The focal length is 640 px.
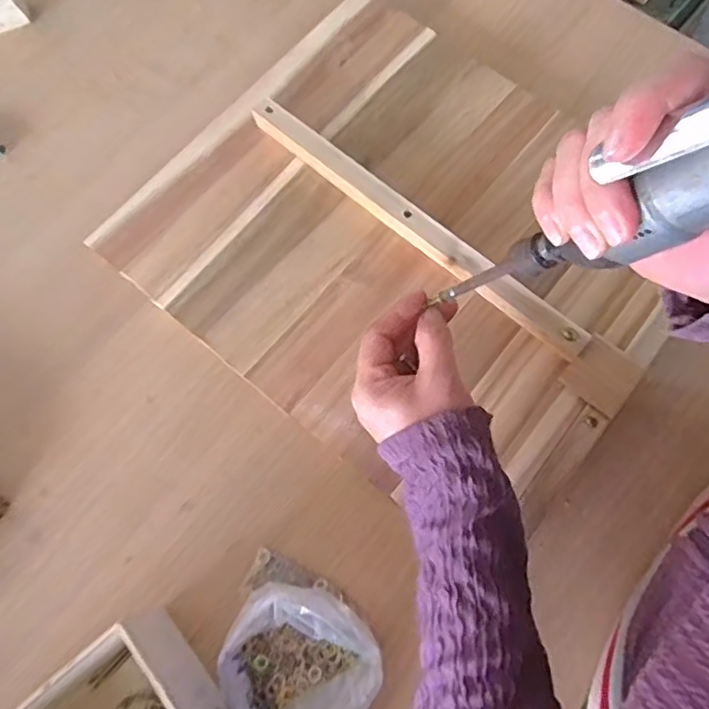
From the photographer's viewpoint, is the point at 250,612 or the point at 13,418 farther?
the point at 13,418

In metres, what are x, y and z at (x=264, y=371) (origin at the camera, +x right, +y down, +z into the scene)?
(-0.067, 0.011, 0.507)

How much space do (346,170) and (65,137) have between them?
0.279 meters

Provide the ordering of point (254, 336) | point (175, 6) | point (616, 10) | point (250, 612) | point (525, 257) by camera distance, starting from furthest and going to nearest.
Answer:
point (175, 6) → point (616, 10) → point (254, 336) → point (250, 612) → point (525, 257)

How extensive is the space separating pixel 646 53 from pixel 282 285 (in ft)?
1.306

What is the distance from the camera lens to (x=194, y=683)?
1.423 feet

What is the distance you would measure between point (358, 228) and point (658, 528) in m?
0.330

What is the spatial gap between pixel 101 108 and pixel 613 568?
59.3 centimetres

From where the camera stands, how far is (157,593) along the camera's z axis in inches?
19.15

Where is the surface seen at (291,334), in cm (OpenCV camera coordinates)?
(-4.8, -1.8, 51.5)

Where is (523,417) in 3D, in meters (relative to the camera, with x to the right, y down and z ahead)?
(0.126, 0.045, 0.468)

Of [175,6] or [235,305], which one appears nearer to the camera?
[235,305]

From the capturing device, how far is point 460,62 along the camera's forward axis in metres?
0.563

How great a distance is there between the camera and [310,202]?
544mm

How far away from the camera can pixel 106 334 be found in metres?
0.551

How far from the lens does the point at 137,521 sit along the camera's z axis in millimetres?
507

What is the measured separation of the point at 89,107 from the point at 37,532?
377 mm

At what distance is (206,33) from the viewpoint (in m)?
0.618

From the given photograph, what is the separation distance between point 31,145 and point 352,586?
0.479 m

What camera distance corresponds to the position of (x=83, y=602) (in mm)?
491

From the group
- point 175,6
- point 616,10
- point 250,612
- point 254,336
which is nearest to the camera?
point 250,612

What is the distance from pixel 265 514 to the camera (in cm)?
49.5
